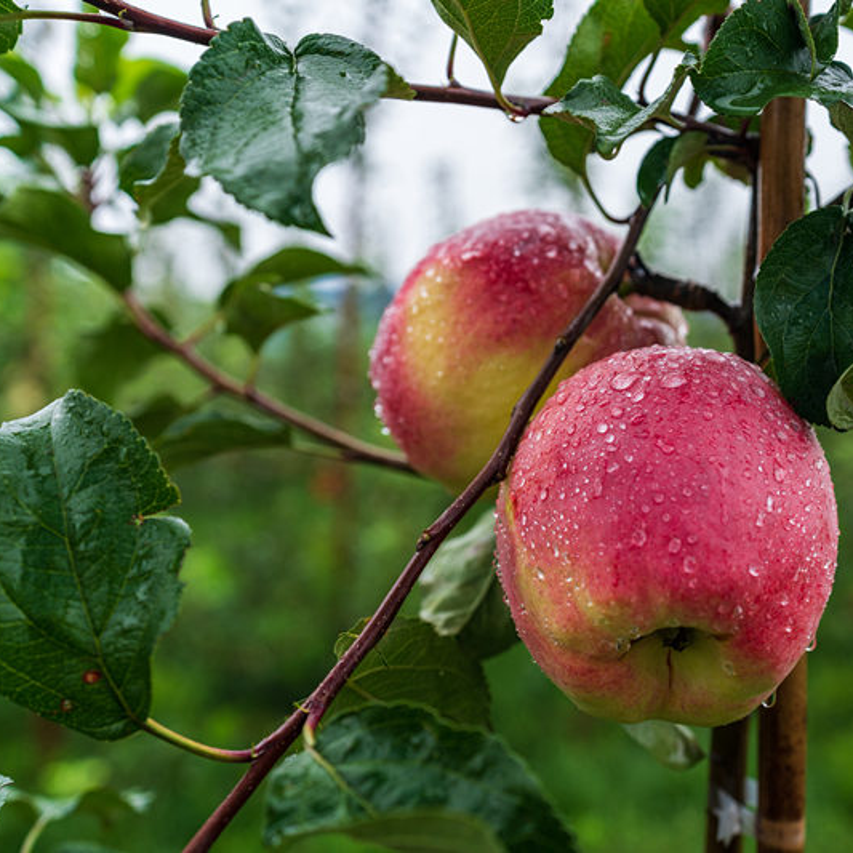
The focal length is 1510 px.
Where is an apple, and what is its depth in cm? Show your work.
Position in the image: (666, 538)
Endpoints: (666, 717), (669, 349)
Span in the image = sqrt((669 - 666)^2 + (717 - 349)^2) = 368 px
Physical span: about 7.6 cm
Distance = focal length * physical span / span in the image = 1510 * 7.6 / 368 = 31.2 cm
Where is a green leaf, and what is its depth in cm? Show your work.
Position in the image: (412, 789)
Endpoints: (274, 773), (549, 805)
Span in the image = sqrt((549 - 274)^2 + (805 - 773)^2) = 277 px
Physical span: about 5.3 cm
Distance = focal length * physical span / span in the image = 1510 * 5.3 / 277 = 28.9 cm
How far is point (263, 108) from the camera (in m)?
0.270
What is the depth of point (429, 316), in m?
0.391
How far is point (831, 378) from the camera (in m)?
0.318
